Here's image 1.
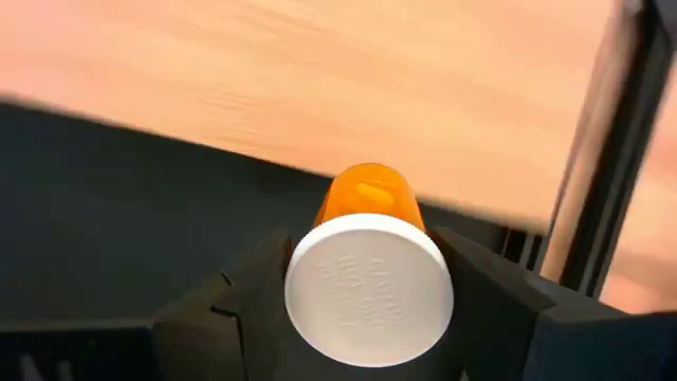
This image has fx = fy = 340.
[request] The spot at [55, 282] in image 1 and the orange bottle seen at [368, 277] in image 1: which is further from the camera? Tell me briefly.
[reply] That's the spot at [55, 282] in image 1.
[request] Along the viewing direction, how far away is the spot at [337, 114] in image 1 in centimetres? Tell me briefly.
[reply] The spot at [337, 114] in image 1 sits about 21.1 cm away.
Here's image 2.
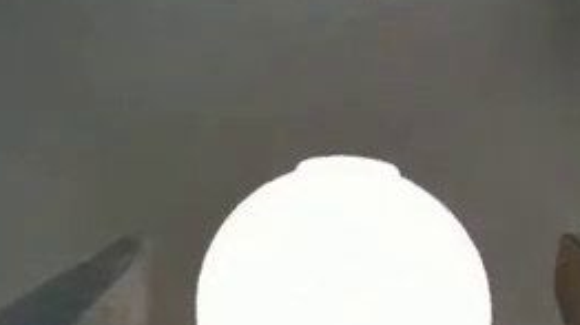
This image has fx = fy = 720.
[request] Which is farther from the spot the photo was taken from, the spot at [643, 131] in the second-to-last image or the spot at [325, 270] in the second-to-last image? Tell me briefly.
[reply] The spot at [643, 131] in the second-to-last image lies farther out.
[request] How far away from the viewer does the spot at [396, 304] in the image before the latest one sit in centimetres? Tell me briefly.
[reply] I'd estimate 8.8 cm.
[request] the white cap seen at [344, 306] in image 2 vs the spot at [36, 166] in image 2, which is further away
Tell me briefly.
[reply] The spot at [36, 166] in image 2, I'd say.
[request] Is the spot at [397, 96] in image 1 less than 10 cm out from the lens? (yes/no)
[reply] no
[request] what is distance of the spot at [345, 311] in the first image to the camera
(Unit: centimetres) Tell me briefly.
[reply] 9.0 cm from the camera.
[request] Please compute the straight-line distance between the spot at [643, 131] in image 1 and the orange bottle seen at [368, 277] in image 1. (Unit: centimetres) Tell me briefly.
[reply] Best guess: 28.3 cm.
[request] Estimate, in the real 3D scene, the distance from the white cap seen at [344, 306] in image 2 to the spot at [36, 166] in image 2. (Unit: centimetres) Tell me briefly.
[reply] That's roughly 10.9 cm.
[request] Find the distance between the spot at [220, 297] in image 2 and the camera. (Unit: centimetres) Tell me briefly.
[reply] Depth: 11.2 cm.
